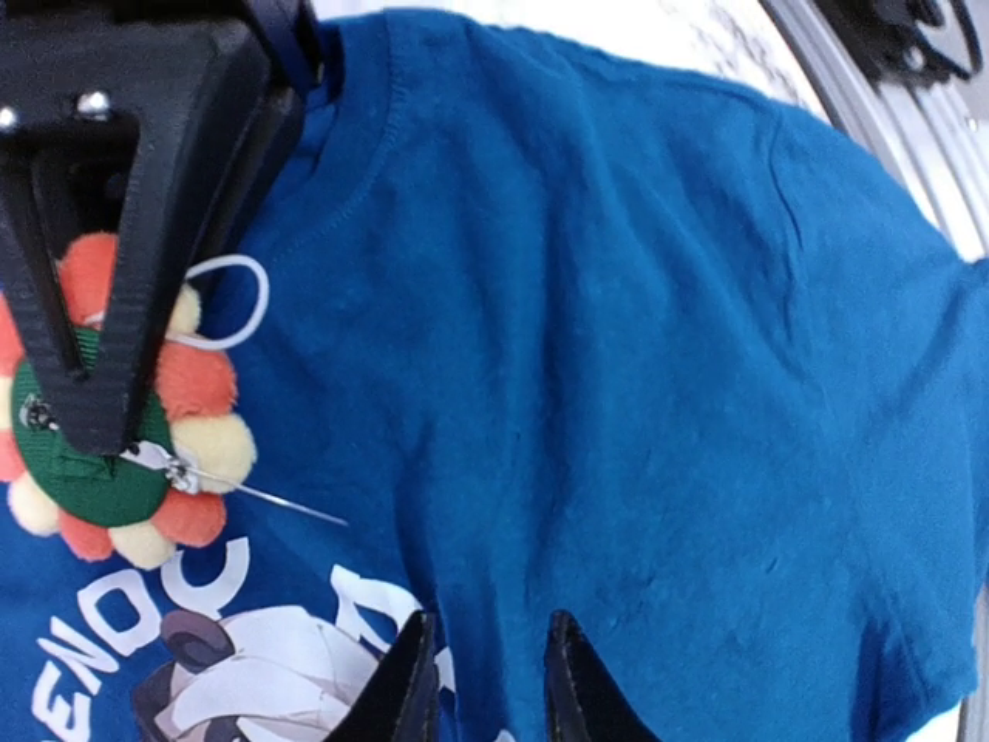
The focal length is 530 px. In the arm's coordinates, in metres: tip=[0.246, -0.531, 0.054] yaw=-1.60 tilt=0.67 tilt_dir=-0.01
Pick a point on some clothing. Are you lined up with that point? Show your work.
Clothing: at (615, 348)
Going straight down, the gripper lands at: (493, 603)
Gap right in the image ~ 0.031 m
Gap up in the image ~ 0.064 m
Image right, in the arm's axes = (cos(yaw), sin(yaw)) = (cos(-1.60), sin(-1.60)) = (-0.029, -1.000)
Image up, in the arm's axes = (-sin(yaw), cos(yaw)) = (1.000, -0.029)
Move = gap right * image right + gap up * image up = 0.031 * (-0.029, -1.000) + 0.064 * (1.000, -0.029) = (0.063, -0.033) m
Target = tip + move = (0.246, -0.531) + (0.063, -0.033) = (0.309, -0.564) m
Length of the move = sqrt(0.063**2 + (-0.033)**2) = 0.071 m
Lined up (within 0.02 m)? 0.071 >= 0.02, so no
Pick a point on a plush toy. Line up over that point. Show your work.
Plush toy: at (108, 503)
Going straight down, the gripper lands at: (493, 603)
Gap right in the image ~ -0.076 m
Gap up in the image ~ 0.021 m
Image right, in the arm's axes = (cos(yaw), sin(yaw)) = (cos(-1.60), sin(-1.60)) = (-0.029, -1.000)
Image up, in the arm's axes = (-sin(yaw), cos(yaw)) = (1.000, -0.029)
Move = gap right * image right + gap up * image up = -0.076 * (-0.029, -1.000) + 0.021 * (1.000, -0.029) = (0.023, 0.075) m
Target = tip + move = (0.246, -0.531) + (0.023, 0.075) = (0.269, -0.456) m
Length of the move = sqrt(0.023**2 + 0.075**2) = 0.078 m
Lined up before the move (within 0.02 m)? 0.078 >= 0.02, so no
